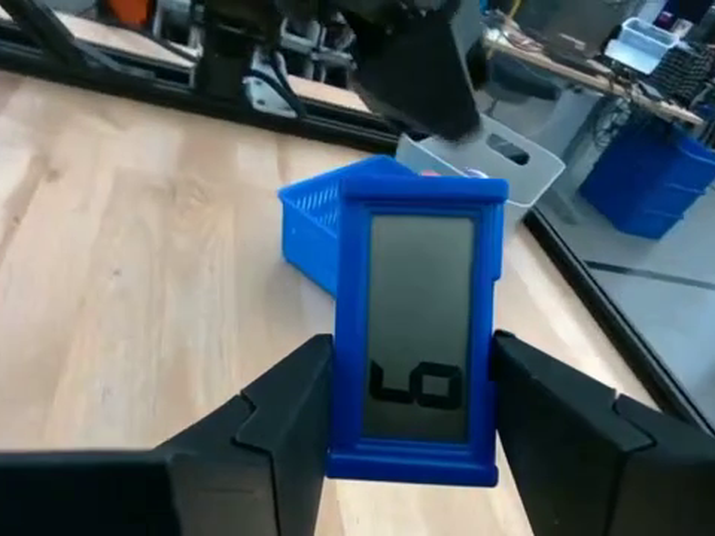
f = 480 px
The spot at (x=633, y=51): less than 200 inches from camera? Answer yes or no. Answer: Yes.
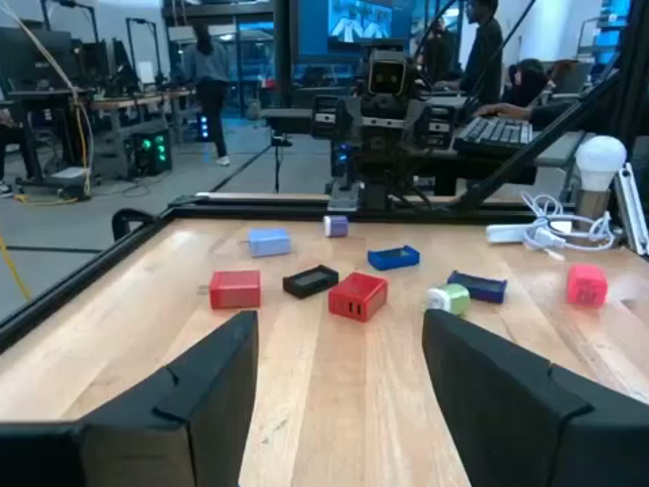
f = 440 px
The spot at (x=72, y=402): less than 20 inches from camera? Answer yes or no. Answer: Yes.
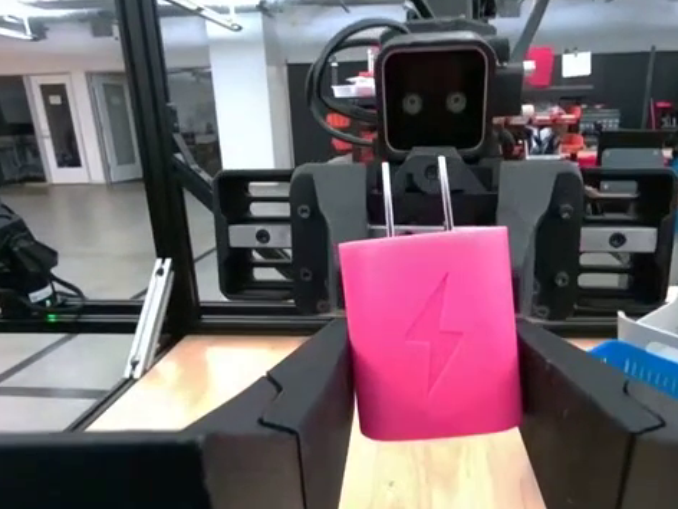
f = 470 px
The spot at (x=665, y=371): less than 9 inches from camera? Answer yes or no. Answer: No.
